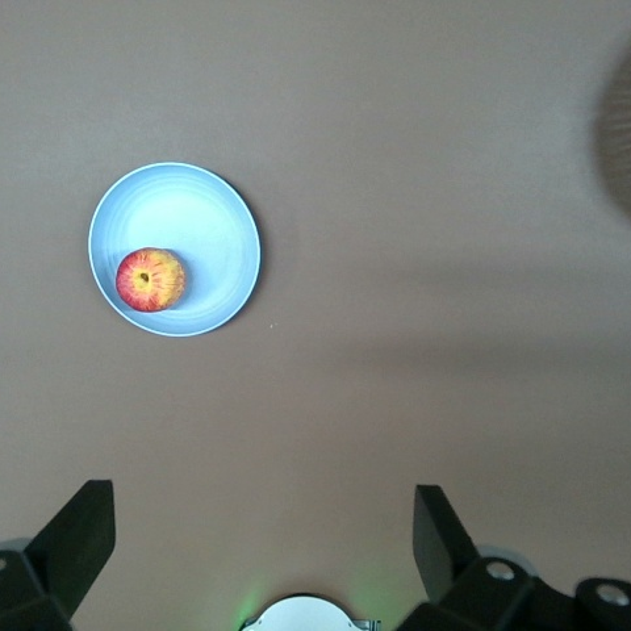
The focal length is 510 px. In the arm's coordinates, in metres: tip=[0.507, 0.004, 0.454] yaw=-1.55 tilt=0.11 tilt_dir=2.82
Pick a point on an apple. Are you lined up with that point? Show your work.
Apple: pixel (150, 279)
Where the gripper would land: (301, 302)
Gap right in the image ≈ -0.162 m
Gap up in the image ≈ 0.037 m
Image right, in the arm's axes = (cos(yaw), sin(yaw)) = (cos(-1.55), sin(-1.55)) = (0.021, -1.000)
Image up, in the arm's axes = (-sin(yaw), cos(yaw)) = (1.000, 0.021)
Move = gap right × image right + gap up × image up = -0.162 × (0.021, -1.000) + 0.037 × (1.000, 0.021) = (0.034, 0.163) m
New position = tip + move = (0.507, 0.004) + (0.034, 0.163) = (0.541, 0.167) m
Distance to move = √(0.034² + 0.163²) = 0.167 m
Lined up (within 0.02 m)? 0.167 ≥ 0.02, so no
